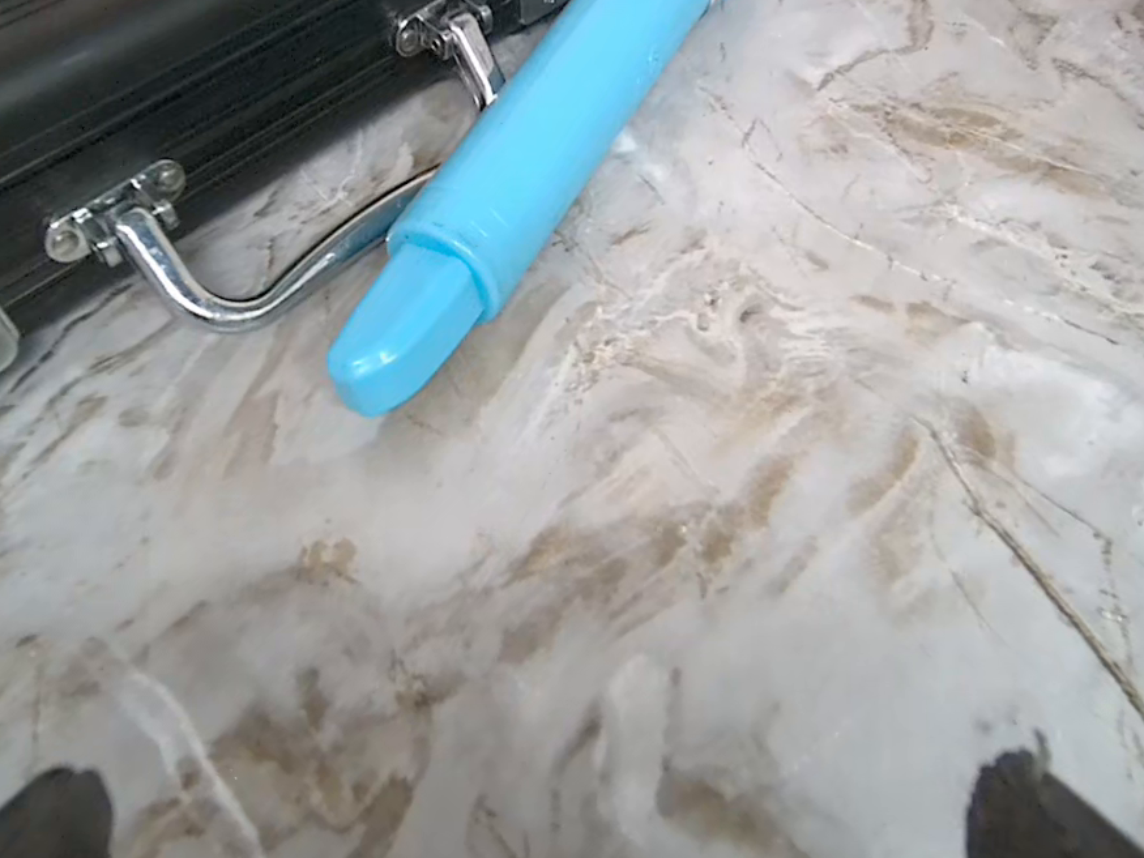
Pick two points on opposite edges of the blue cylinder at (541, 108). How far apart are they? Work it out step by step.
Real size ≈ 3.0 cm
Endpoints: (508, 83), (604, 154)
Size in the image = √((604 − 508)² + (154 − 83)²) = 119 px
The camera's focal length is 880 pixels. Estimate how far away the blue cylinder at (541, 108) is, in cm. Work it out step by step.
Distance = focal length × real size / size in the image = 880 × 3.0 / 119 = 22.2 cm
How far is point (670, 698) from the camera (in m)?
0.168
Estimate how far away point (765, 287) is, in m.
0.229
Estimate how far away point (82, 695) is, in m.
0.170
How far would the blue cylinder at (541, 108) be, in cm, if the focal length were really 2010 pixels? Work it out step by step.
Distance = focal length × real size / size in the image = 2010 × 3.0 / 119 = 50.7 cm
